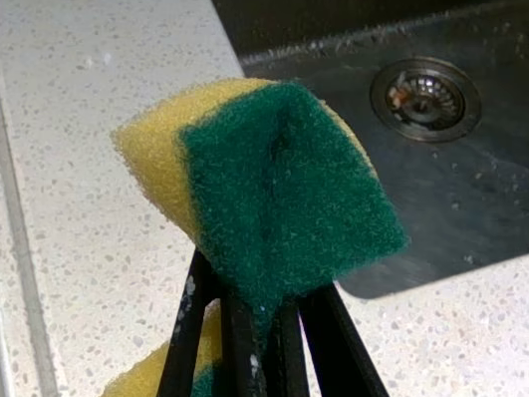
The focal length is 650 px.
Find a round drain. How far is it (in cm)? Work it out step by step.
Pixel: (427, 108)
Edges: (372, 100), (478, 100)
Size in the image = 478 - 372 = 106 px
Actual size ≈ 11.2 cm
Depth = focal length * actual size / size in the image = 650 * 11.2 / 106 = 68.7 cm
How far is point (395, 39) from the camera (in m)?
0.719
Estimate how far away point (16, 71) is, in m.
0.399
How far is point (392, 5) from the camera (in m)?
0.708
